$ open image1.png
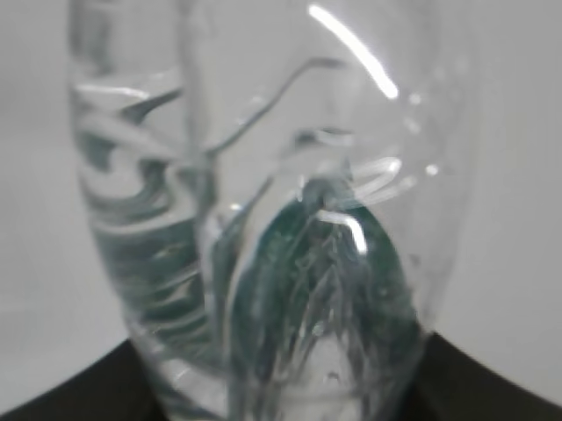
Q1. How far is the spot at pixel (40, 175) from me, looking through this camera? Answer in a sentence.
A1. Judging by eye, the spot at pixel (40, 175) is 35.8 cm from the camera.

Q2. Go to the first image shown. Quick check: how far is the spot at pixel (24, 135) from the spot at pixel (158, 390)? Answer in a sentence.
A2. Taking depth into account, the spot at pixel (24, 135) and the spot at pixel (158, 390) are 34.0 cm apart.

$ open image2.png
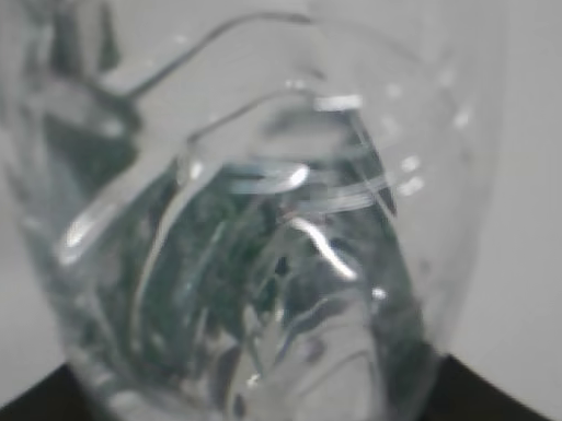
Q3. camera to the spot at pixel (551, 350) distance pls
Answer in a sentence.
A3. The spot at pixel (551, 350) is at a depth of 37.6 cm.

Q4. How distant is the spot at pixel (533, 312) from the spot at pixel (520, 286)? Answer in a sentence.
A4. The real-world distance between the spot at pixel (520, 286) and the spot at pixel (533, 312) is approximately 1.8 cm.

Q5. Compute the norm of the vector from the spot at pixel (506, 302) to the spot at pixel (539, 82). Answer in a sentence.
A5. Between the spot at pixel (506, 302) and the spot at pixel (539, 82), the distance is 14.8 cm.

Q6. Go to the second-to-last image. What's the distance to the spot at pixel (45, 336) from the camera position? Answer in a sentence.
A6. The range from the camera to the spot at pixel (45, 336) is 37.3 cm.

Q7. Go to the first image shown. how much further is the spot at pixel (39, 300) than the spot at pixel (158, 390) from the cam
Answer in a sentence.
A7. The extra depth of the spot at pixel (39, 300) over the spot at pixel (158, 390) is 29.8 cm.

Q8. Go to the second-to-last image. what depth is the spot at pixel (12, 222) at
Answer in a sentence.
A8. Measured from the camera, the spot at pixel (12, 222) is 33.7 cm away.

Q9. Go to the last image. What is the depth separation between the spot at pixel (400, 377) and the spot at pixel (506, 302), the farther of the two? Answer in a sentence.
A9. The depth gap between the spot at pixel (400, 377) and the farther spot at pixel (506, 302) is 29.6 cm.

